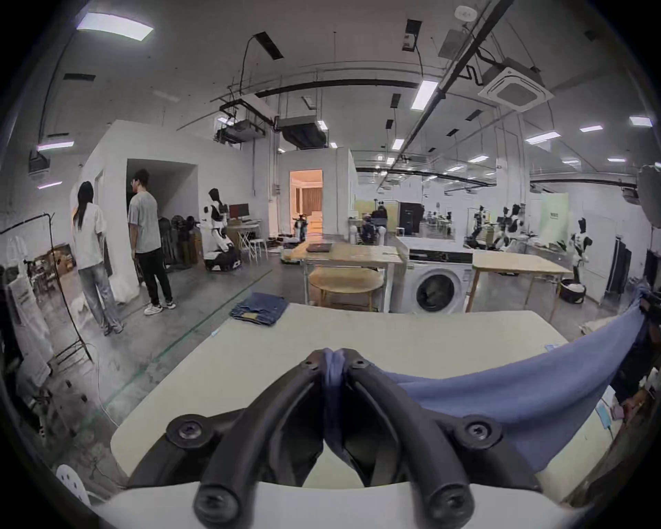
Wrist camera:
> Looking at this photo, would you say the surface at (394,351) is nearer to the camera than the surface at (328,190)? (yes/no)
yes
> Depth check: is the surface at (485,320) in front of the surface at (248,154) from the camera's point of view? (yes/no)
yes
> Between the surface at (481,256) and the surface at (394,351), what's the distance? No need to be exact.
Straight line: 162 cm.
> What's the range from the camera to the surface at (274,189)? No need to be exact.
578 cm.
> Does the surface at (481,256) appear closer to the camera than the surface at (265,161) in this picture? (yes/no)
yes
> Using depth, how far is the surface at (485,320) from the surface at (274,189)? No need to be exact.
About 622 cm, straight-line.
